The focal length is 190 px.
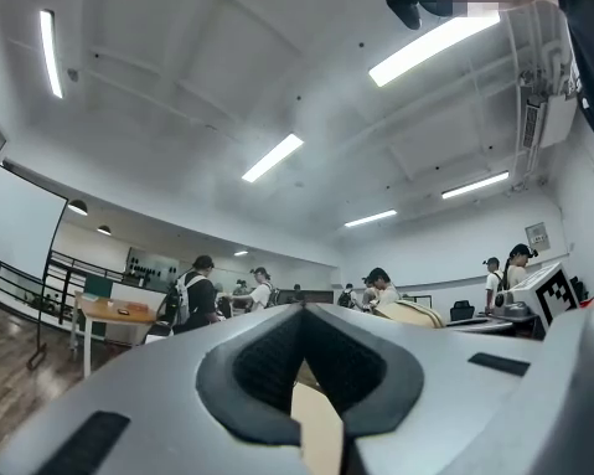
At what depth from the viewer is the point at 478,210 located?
11.223 ft

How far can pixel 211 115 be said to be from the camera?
254.5cm

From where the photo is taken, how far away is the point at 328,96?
2.13m

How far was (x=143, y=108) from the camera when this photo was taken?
2250 mm

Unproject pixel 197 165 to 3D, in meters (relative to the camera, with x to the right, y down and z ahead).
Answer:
(-2.107, -1.469, 3.515)

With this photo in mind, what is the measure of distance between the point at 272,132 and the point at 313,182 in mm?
1494

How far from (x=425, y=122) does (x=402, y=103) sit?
1.547 ft

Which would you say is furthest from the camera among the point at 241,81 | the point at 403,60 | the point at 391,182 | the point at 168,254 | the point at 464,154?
the point at 168,254

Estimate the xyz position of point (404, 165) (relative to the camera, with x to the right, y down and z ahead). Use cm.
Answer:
(202.9, -131.1, 304.2)

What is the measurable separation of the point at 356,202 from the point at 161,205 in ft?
13.90

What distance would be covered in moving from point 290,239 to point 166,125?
12.426 ft

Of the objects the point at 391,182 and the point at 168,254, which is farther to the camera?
the point at 168,254

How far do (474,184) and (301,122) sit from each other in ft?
10.29

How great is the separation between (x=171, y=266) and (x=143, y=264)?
1295mm

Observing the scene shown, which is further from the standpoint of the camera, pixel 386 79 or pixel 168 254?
pixel 168 254

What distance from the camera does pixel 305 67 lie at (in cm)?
178.3

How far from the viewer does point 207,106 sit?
7.789ft

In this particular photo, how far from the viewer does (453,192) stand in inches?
105.57

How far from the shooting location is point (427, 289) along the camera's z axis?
13.572ft

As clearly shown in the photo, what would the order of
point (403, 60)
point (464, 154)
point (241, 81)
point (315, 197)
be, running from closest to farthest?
point (403, 60) → point (241, 81) → point (464, 154) → point (315, 197)

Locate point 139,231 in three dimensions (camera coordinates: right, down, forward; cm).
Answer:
(-594.2, -7.4, 595.8)

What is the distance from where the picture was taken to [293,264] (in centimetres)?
679.1
